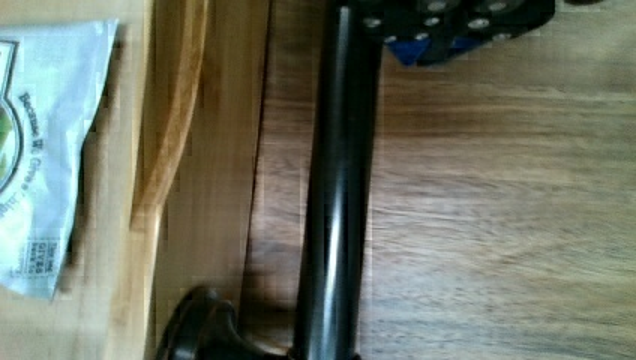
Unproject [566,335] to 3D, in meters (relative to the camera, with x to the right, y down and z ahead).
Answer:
(0.106, 0.071, 0.205)

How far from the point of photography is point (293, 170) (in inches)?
9.10

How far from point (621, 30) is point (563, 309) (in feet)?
0.43

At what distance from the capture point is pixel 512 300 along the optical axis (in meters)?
0.21

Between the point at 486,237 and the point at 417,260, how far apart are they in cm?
3.3

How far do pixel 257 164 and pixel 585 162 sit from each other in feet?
0.50

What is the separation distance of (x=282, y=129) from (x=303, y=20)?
0.186ft

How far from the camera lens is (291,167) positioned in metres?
0.23

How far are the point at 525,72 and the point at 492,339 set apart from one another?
0.405 feet

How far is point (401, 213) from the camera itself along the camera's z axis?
8.63 inches

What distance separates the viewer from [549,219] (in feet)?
0.69

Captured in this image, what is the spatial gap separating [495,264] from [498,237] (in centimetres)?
1.2

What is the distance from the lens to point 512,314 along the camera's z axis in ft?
0.69

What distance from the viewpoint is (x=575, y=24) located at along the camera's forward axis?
215 millimetres

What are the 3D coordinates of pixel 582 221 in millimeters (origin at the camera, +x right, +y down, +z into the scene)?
(115, 21, 207)

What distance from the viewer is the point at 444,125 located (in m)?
0.22

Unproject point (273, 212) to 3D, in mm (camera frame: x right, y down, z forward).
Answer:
(-26, 18, 231)

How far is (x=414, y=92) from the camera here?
22.2cm
